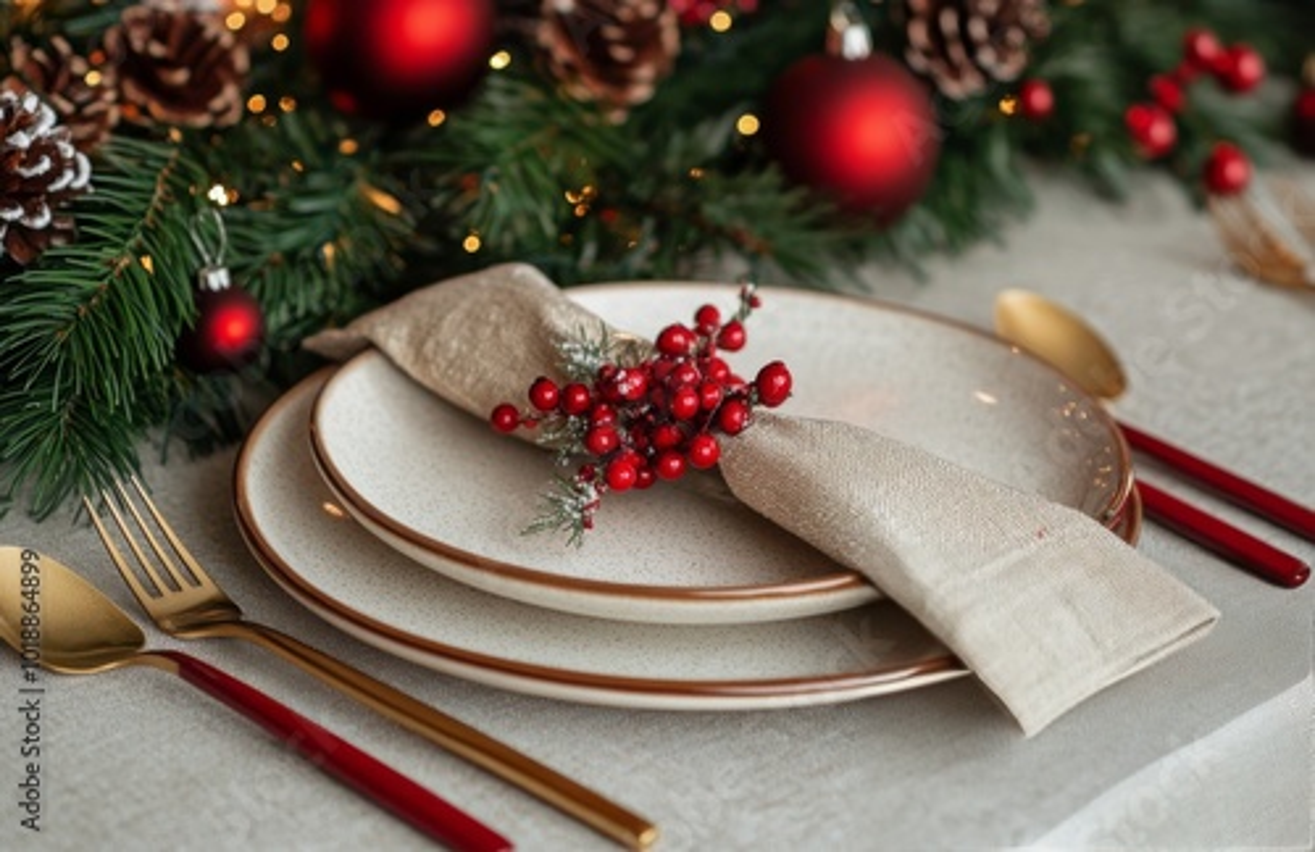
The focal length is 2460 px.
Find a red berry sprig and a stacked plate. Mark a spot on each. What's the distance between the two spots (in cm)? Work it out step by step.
Red berry sprig: pixel (643, 411), depth ≈ 71.3 cm
Stacked plate: pixel (656, 553), depth ≈ 69.9 cm
Offset across the image ≈ 4.1 cm
Depth offset = 71.3 - 69.9 = 1.4 cm
Straight-line distance = √(offset across the image² + depth offset²) = √(4.1² + 1.4²) = 4.3 cm
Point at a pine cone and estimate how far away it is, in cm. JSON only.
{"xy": [69, 90], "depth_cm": 79.7}
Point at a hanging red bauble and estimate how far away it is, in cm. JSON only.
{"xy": [853, 127], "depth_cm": 90.8}
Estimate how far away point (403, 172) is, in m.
0.901
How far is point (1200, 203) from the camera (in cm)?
105.2
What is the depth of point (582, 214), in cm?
91.5
